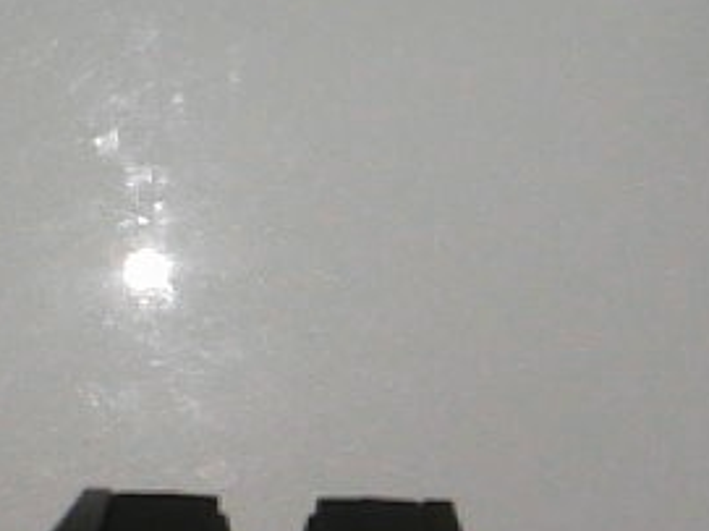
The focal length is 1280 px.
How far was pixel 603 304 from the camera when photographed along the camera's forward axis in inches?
13.15

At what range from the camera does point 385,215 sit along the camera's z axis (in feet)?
1.145

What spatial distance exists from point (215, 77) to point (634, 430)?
0.156 meters

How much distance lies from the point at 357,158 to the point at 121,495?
25.2 cm

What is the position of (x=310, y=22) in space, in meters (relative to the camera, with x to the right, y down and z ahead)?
(-0.013, -0.073, 0.384)

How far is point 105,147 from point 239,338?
0.243ft

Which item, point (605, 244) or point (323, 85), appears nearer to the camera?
point (605, 244)

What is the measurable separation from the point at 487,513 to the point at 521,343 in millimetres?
46

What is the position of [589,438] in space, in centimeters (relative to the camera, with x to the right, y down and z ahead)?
(5.7, 4.2, 31.6)

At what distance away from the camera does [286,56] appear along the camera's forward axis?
0.378 meters

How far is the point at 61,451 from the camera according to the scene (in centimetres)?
31.7

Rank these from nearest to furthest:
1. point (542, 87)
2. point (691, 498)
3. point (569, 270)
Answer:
1. point (691, 498)
2. point (569, 270)
3. point (542, 87)

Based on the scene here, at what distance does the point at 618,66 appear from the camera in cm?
37.2

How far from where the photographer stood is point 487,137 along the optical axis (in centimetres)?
36.2

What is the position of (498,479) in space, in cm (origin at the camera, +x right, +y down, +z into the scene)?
(3.4, 5.2, 31.1)

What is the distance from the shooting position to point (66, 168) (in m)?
0.360

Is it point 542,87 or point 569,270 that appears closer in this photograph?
point 569,270

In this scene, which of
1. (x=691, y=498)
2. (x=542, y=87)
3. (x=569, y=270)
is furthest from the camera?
(x=542, y=87)

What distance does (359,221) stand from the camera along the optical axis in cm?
34.9

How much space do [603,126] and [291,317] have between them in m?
0.103

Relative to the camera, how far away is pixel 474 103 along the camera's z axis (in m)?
0.367

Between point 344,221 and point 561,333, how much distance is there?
65 millimetres
